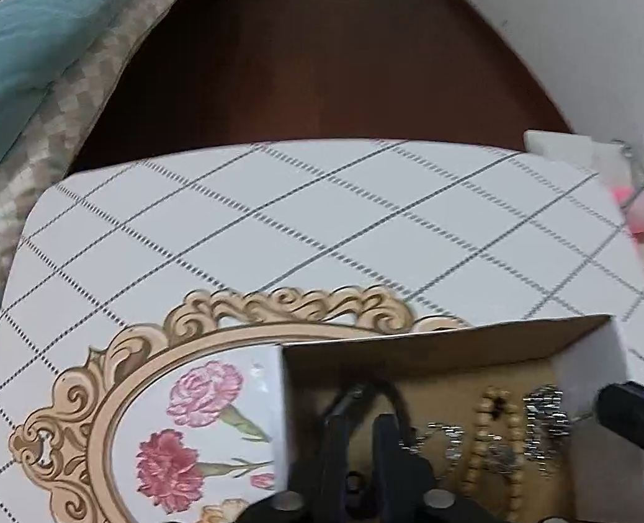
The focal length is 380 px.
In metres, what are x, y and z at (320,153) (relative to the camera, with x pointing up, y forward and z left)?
(0.087, 0.297, 0.002)

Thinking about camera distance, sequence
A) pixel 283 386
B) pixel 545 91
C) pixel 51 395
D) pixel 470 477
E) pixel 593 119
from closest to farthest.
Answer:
pixel 283 386 → pixel 470 477 → pixel 51 395 → pixel 593 119 → pixel 545 91

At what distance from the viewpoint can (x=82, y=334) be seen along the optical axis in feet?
0.73

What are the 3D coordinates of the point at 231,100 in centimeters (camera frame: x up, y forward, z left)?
(47.9, 102.8, 26.7)

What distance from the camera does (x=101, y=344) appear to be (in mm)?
218

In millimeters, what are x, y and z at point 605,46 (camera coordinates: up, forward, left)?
(623, 682, -714)

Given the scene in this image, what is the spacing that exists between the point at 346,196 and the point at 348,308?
0.09 metres

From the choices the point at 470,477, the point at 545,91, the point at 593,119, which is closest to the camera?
the point at 470,477

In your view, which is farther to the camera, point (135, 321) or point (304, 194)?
point (304, 194)

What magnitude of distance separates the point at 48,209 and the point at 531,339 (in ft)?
1.26

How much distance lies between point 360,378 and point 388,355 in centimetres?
2.3

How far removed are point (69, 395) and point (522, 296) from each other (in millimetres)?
315

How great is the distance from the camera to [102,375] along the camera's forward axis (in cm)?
20.8

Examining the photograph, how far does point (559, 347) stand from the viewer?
191 mm

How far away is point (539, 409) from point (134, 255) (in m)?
0.29

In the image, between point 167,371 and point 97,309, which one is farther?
point 97,309

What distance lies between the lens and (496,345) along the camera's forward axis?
0.17 m

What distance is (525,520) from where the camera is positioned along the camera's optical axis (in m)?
0.16

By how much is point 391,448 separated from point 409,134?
0.98m

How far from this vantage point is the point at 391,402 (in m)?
0.19

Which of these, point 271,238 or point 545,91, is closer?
point 271,238

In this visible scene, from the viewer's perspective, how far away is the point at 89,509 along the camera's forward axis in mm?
164

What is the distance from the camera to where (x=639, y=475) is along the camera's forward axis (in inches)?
4.55
